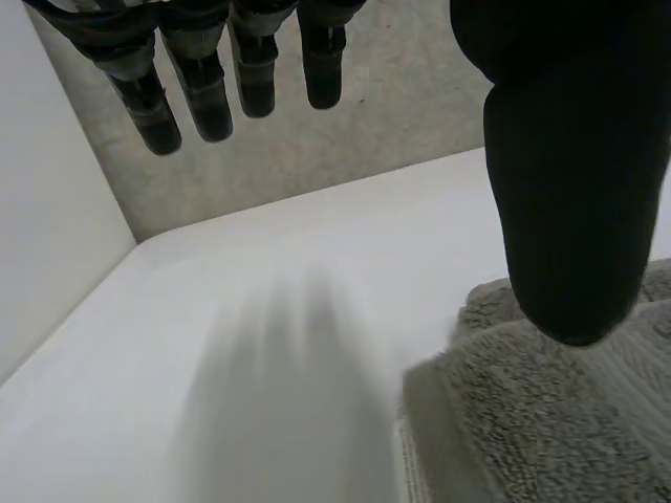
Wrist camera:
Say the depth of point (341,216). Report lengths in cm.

I'd estimate 46.4 cm.

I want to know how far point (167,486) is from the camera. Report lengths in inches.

7.3 in from the camera.

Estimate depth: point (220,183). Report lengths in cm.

Approximately 57.0 cm.

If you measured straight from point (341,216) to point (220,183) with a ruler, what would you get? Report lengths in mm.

About 205 mm.

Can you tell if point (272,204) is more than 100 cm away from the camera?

nope

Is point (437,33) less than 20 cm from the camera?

nope

